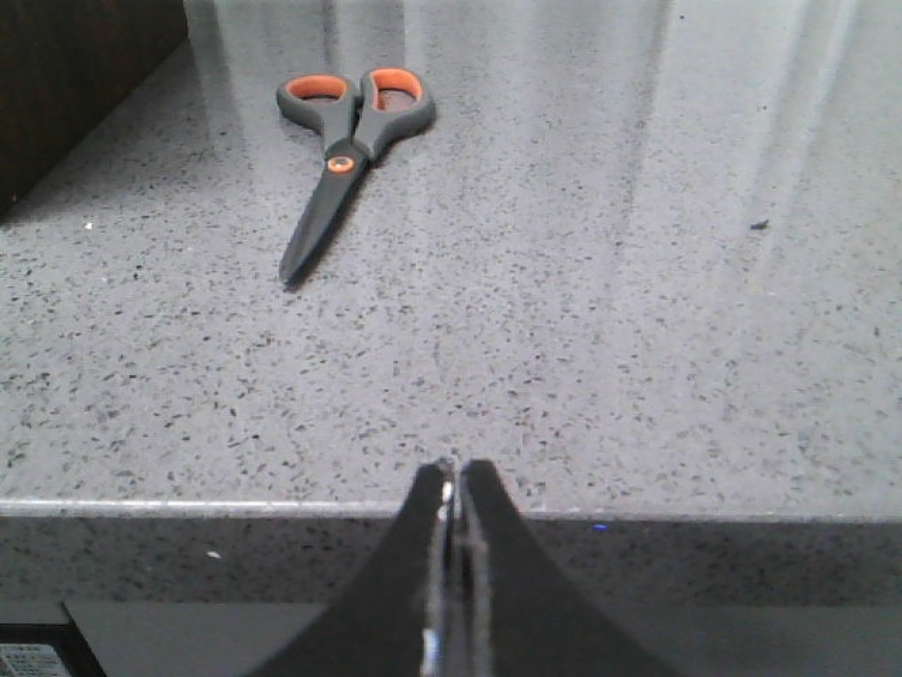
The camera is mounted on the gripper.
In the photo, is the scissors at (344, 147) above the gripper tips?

yes

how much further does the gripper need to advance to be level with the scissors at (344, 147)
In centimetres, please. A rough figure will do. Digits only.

21

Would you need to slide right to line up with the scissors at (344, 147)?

no

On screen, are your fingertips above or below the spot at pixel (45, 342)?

below

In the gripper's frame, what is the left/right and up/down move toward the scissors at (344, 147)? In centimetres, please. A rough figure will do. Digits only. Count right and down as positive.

(-5, -4)

